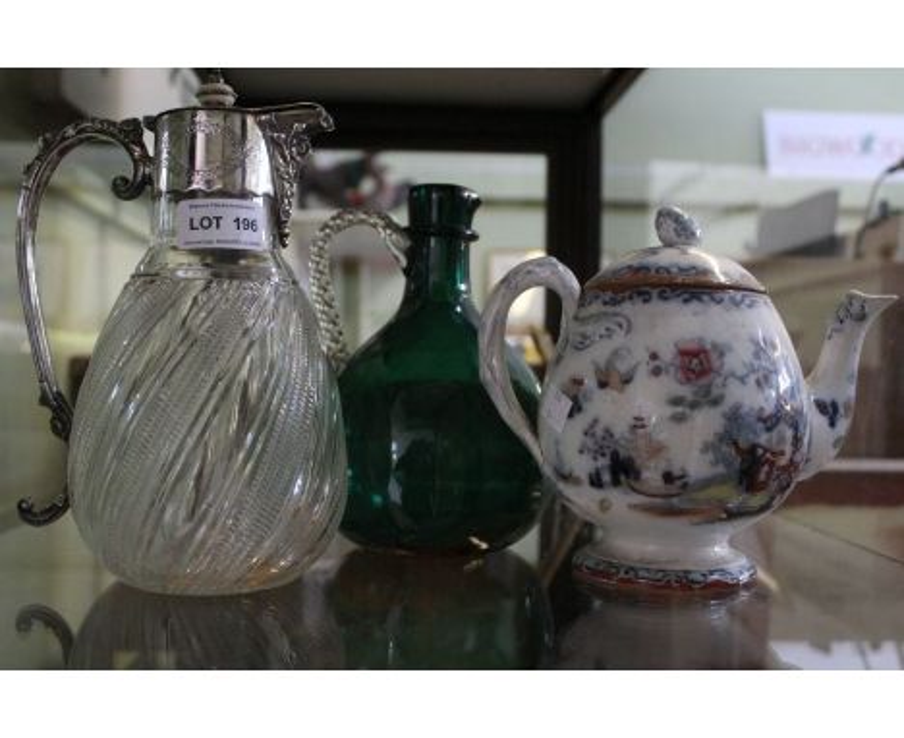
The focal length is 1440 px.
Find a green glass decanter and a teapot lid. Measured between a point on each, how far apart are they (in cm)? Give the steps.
Green glass decanter: at (427, 395), depth ≈ 85.9 cm
Teapot lid: at (675, 263), depth ≈ 79.2 cm
Gap in the image plane ≈ 15.6 cm
Depth gap = 85.9 - 79.2 = 6.7 cm
Straight-line distance = sqrt(gap in the image plane^2 + depth gap^2) = sqrt(15.6^2 + 6.7^2) = 17.0 cm
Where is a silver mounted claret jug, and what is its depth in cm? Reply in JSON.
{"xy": [197, 360], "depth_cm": 75.4}
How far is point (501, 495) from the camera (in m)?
0.859
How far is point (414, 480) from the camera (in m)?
0.847
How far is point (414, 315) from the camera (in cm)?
89.5
